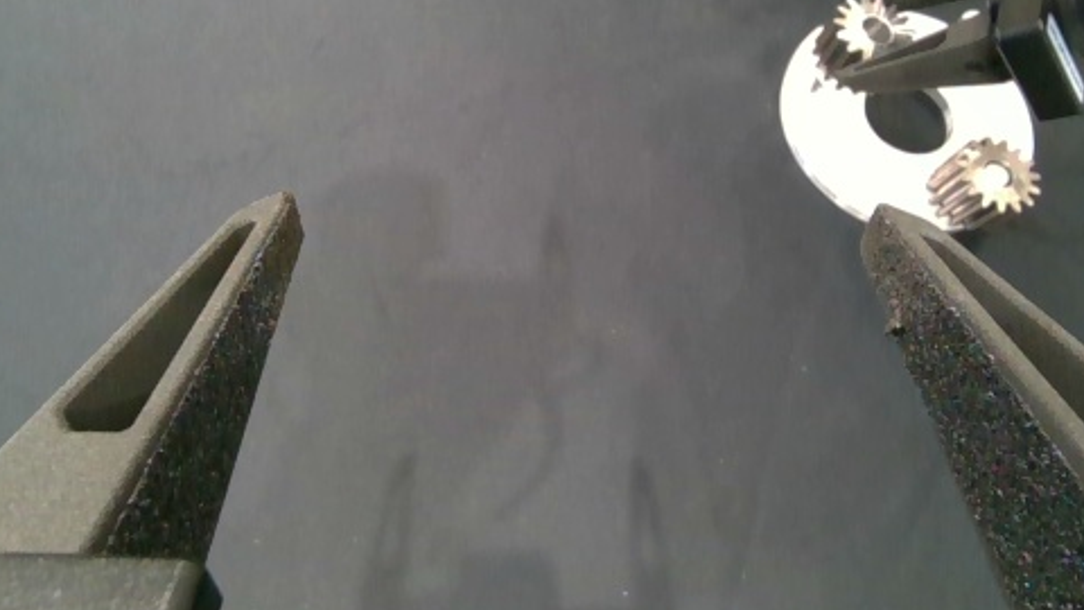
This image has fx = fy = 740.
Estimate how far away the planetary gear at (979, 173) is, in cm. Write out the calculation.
True size ≈ 3.6 cm
Endpoints: (969, 146), (995, 216)
Apparent size = √((995 − 969)² + (216 − 146)²) = 75 px
Distance = focal length × true size / apparent size = 740 × 3.6 / 75 = 35.5 cm
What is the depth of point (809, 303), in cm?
35.6
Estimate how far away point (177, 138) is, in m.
0.369
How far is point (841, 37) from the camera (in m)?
0.366
